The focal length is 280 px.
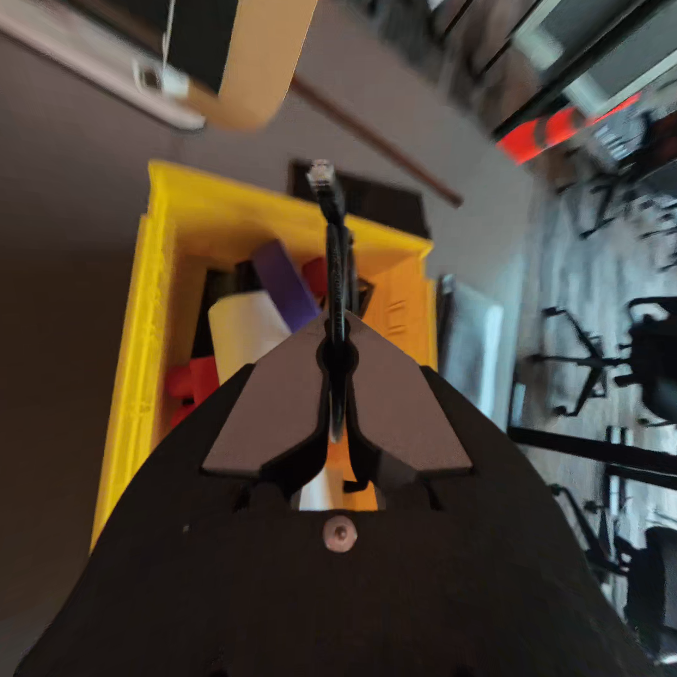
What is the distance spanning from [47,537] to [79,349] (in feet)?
0.431

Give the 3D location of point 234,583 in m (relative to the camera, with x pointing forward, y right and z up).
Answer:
(0.044, -0.016, -0.038)

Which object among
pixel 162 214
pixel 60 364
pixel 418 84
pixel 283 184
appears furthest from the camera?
pixel 418 84

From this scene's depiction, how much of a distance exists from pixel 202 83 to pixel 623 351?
2970mm

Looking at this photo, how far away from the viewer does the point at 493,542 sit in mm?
49

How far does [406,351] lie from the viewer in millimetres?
254

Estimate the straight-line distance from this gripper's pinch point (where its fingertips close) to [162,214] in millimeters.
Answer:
129

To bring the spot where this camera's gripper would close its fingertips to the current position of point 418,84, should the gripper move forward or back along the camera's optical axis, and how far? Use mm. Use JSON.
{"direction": "forward", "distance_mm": 273}

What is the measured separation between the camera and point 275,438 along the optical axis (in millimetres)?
71

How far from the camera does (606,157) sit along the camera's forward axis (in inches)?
97.25

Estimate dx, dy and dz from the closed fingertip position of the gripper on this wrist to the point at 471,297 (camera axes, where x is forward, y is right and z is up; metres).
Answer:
(0.254, 0.191, 0.045)

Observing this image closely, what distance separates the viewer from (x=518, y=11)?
83.85 inches

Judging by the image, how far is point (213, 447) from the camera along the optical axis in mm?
68

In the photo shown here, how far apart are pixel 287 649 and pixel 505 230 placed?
56.3 centimetres

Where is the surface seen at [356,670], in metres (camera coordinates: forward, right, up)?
(0.037, 0.002, -0.043)

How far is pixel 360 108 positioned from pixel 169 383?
1.317 feet

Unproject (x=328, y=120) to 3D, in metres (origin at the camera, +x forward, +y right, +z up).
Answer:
(0.347, -0.012, 0.267)

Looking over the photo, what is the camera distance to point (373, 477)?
0.237ft

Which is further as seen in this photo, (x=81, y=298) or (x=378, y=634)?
(x=81, y=298)

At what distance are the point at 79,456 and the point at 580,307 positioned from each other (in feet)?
8.489

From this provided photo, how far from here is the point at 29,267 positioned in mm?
212

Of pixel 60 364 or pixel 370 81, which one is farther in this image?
pixel 370 81

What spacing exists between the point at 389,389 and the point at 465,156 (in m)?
0.513

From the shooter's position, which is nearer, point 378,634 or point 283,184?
point 378,634

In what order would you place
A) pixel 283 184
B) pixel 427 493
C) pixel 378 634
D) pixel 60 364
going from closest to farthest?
pixel 378 634
pixel 427 493
pixel 60 364
pixel 283 184

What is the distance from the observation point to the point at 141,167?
0.252 metres

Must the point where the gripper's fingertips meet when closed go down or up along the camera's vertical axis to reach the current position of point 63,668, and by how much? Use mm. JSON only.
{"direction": "down", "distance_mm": 57}
